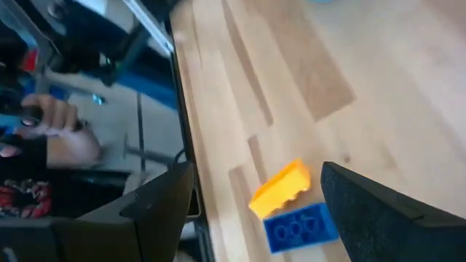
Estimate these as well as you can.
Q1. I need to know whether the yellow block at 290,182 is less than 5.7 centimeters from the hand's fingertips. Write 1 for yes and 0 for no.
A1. 0

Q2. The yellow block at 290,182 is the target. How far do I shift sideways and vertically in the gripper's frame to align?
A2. right by 4.1 centimeters and down by 6.8 centimeters

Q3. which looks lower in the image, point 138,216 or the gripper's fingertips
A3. point 138,216

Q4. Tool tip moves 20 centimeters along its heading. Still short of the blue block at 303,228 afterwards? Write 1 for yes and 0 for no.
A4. 0

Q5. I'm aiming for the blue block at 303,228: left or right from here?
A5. right

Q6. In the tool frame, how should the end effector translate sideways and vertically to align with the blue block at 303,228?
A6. right by 5.1 centimeters and down by 10.2 centimeters

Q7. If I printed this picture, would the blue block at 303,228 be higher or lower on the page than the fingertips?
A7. lower

